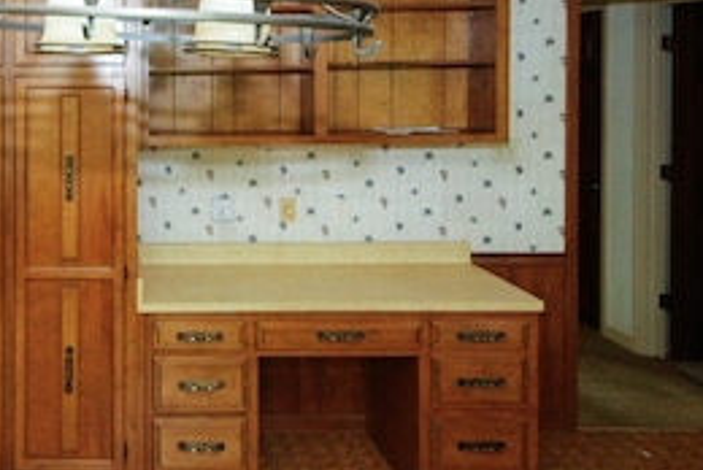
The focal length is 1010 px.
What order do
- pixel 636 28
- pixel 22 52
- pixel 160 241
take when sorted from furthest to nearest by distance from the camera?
pixel 636 28 → pixel 160 241 → pixel 22 52

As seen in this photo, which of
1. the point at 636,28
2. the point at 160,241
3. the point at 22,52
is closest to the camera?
the point at 22,52

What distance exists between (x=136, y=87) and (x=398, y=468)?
6.04 feet

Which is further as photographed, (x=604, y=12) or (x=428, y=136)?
(x=604, y=12)

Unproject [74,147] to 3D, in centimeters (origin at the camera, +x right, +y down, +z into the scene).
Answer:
(-105, -34, 373)

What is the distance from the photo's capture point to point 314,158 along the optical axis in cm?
455

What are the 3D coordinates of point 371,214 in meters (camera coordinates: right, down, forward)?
(0.08, -0.09, 4.63)

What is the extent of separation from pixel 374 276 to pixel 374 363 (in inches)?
18.6

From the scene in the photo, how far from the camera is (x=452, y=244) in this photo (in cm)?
469

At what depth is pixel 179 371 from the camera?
3804 mm

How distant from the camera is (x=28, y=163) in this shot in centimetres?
369

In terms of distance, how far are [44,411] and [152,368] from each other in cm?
46

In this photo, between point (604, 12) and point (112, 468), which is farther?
point (604, 12)

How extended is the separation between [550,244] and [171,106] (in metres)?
1.82

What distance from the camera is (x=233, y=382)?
3852mm

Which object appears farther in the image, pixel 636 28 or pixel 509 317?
pixel 636 28

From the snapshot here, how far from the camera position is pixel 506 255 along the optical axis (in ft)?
15.7

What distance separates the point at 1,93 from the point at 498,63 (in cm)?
196

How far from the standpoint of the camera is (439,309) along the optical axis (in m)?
3.90

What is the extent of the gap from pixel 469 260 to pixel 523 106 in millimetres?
726

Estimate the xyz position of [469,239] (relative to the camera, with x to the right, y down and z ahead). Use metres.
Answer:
(0.50, 0.02, 4.74)

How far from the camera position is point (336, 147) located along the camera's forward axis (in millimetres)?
4519

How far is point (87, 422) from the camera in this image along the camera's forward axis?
12.5 ft
